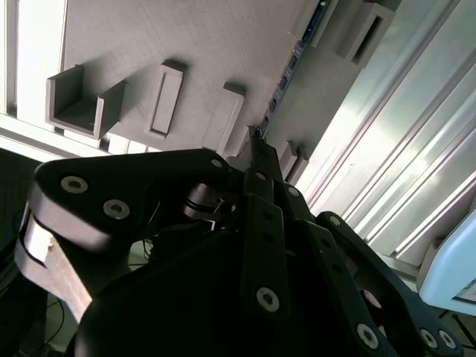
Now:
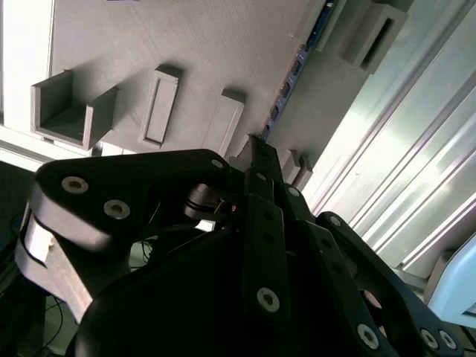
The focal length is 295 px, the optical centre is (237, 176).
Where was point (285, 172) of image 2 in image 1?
[282, 162]
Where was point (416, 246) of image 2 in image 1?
[408, 235]
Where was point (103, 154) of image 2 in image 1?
[109, 147]
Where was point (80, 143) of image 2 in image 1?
[91, 132]
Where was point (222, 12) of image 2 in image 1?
[223, 10]
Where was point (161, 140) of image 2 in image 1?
[166, 131]
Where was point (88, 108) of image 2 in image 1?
[99, 99]
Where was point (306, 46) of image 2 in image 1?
[301, 42]
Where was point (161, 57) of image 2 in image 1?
[167, 53]
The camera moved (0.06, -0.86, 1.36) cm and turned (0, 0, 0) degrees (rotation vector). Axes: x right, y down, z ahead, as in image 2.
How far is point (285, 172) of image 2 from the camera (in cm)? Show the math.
In image 1: (282, 162)
Lens distortion: small
Without the rotation = (282, 162) rotated by (0, 0, 0) degrees = (282, 162)
Disparity in y = 162 - 172 = -10 px
Pixels from centre = 162 - 176 = -14 px
Depth = (focal length * move down - pixels from centre * move ahead) / disparity = (295 * (-0.86) - (-14) * 1.36) / (-10) = (-253.7 - (-19.04)) / (-10) = -234.66 / (-10) = 23.5 cm
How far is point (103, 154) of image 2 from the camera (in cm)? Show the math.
In image 1: (109, 147)
Lens distortion: small
Without the rotation = (109, 147) rotated by (0, 0, 0) degrees = (109, 147)
Disparity in y = 147 - 154 = -7 px, too small to triangulate
Estimated depth ≈ 25.0 cm
